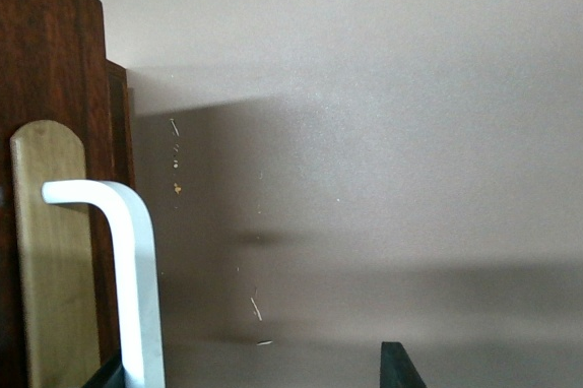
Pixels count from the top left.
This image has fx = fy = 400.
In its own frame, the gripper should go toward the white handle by 4 centimetres left and 6 centimetres up.
